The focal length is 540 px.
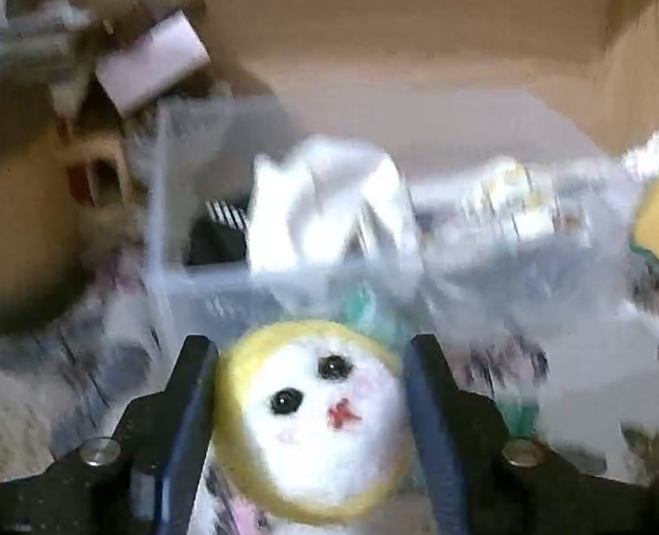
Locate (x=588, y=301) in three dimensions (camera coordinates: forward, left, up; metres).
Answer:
(0.270, -0.141, -0.021)

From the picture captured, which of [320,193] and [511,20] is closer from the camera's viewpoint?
[320,193]

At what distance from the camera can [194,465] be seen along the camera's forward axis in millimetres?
86

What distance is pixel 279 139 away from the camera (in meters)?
0.332

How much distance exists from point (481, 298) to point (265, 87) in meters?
0.279

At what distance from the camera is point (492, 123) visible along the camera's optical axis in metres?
0.364

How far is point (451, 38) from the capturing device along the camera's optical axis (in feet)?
1.485

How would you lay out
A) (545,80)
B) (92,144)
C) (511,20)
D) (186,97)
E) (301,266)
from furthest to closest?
(545,80), (511,20), (186,97), (92,144), (301,266)

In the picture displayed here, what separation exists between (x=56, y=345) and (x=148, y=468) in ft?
0.689

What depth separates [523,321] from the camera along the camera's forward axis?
10.46 inches

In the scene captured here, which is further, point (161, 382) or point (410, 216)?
point (410, 216)

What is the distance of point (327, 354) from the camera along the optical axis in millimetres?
111

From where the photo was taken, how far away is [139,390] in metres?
0.221

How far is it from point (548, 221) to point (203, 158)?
210 millimetres

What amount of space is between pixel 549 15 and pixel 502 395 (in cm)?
40.4

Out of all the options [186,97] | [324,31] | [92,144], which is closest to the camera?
[92,144]

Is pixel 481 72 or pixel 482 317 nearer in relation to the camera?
pixel 482 317

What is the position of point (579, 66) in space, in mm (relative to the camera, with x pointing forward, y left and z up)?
(510, -275, 212)

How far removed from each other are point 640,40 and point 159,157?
480mm

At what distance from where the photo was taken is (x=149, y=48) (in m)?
0.313

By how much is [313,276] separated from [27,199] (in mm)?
137

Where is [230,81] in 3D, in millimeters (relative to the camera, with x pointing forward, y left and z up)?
(417, 81, 151)

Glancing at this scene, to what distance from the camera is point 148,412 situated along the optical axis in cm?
9.0
